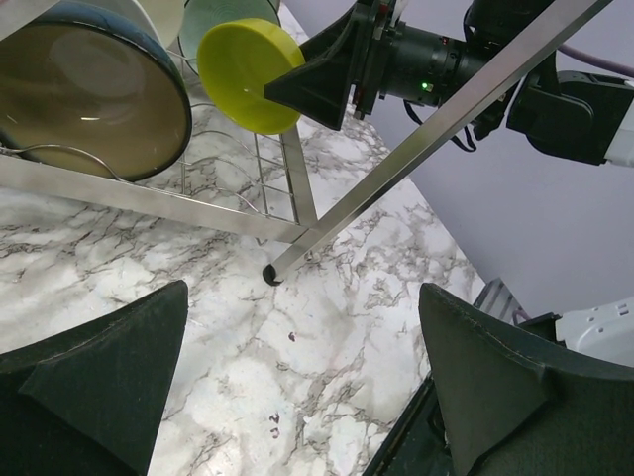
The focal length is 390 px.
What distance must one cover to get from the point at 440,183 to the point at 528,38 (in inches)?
21.15

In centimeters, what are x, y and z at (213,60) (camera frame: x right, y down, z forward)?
(-10.2, -17.4, 36.9)

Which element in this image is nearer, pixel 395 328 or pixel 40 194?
pixel 40 194

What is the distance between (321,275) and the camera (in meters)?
0.46

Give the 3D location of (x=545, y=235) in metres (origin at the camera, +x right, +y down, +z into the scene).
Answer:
(0.390, -0.013, 0.668)

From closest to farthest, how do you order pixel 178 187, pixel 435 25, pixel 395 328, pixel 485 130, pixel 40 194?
pixel 40 194 → pixel 485 130 → pixel 178 187 → pixel 395 328 → pixel 435 25

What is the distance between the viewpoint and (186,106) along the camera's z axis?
259 mm

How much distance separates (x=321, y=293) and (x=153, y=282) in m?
0.18

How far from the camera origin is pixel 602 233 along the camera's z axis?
2.030ft

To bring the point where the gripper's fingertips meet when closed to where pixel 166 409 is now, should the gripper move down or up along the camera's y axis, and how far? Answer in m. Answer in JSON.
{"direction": "down", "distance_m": 0.103}

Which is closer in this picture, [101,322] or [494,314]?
[101,322]

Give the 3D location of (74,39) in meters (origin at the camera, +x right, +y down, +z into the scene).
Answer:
(-0.155, -0.128, 0.242)

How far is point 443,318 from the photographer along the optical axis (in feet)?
0.40

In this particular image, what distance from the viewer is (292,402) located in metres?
0.35

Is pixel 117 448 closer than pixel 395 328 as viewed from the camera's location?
Yes

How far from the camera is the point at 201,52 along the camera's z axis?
14.04 inches

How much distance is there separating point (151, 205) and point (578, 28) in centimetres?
28.9

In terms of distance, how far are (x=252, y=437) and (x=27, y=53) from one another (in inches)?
12.15

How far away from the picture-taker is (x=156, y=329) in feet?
0.40

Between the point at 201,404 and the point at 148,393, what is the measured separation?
20.5cm

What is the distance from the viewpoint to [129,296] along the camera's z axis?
30.5 centimetres

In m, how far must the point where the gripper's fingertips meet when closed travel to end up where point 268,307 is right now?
0.24

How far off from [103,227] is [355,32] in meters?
0.25

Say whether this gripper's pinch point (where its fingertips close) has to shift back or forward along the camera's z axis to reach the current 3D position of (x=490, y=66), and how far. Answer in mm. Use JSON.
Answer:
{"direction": "forward", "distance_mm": 84}

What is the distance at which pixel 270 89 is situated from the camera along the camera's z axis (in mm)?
354

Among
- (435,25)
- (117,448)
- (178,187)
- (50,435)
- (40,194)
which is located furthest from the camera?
(435,25)

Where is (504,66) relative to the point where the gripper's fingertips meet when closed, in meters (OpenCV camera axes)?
(0.116, -0.123, 0.079)
